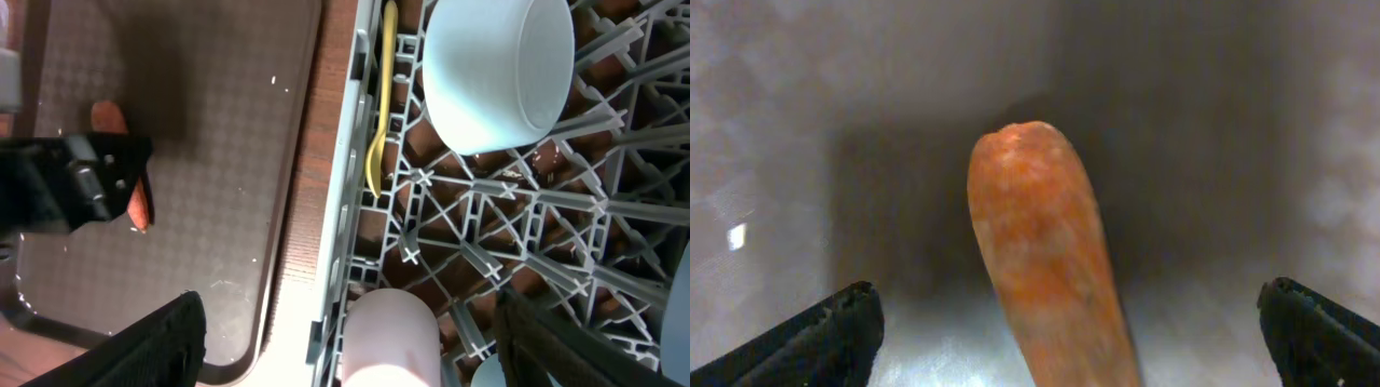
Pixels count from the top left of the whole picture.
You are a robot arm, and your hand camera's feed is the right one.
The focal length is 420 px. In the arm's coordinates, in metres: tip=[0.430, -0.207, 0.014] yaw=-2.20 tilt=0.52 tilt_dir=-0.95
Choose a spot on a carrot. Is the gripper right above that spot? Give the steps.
Carrot: pixel (1038, 243)
Where the gripper would land: (1064, 303)
Offset right in the image ≈ -0.006 m
Offset up in the image ≈ 0.014 m
Image right, in the arm's axes = (cos(yaw), sin(yaw)) = (cos(-2.20), sin(-2.20)) = (-0.589, -0.808)
Image up, in the arm's axes = (-sin(yaw), cos(yaw)) = (0.808, -0.589)
Move = offset right × image right + offset up × image up = -0.006 × (-0.589, -0.808) + 0.014 × (0.808, -0.589) = (0.015, -0.003) m
New position = tip + move = (0.430, -0.207) + (0.015, -0.003) = (0.445, -0.210) m
Distance to move = √(0.015² + (-0.003)²) = 0.015 m
Lined up (within 0.02 m)? 0.015 < 0.02, so yes
